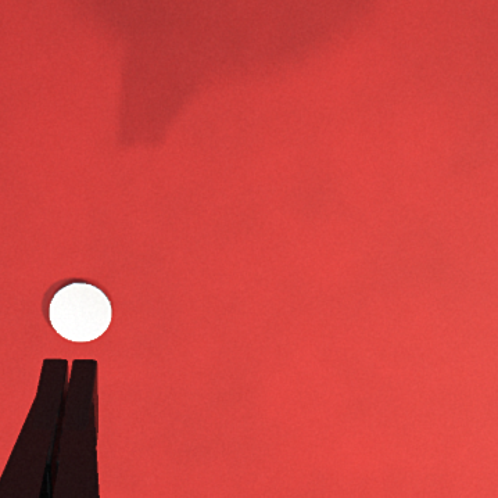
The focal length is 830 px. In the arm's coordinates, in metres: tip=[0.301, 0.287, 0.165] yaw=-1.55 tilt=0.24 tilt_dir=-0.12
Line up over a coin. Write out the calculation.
Coin: at (81, 311)
Where the gripper would land: (89, 279)
Gap right in the picture ~ -0.002 m
Gap up in the picture ~ -0.010 m
Picture right, in the arm's axes = (cos(yaw), sin(yaw)) = (cos(-1.55), sin(-1.55)) = (0.021, -1.000)
Picture up, in the arm's axes = (-sin(yaw), cos(yaw)) = (1.000, 0.021)
Move = gap right * picture right + gap up * picture up = -0.002 * (0.021, -1.000) + (-0.010) * (1.000, 0.021) = (-0.010, 0.002) m
Goal = tip + move = (0.301, 0.287) + (-0.010, 0.002) = (0.291, 0.289) m
Length of the move = sqrt((-0.010)**2 + 0.002**2) = 0.010 m
Lined up to begin with (within 0.02 m)? 0.010 < 0.02, so yes
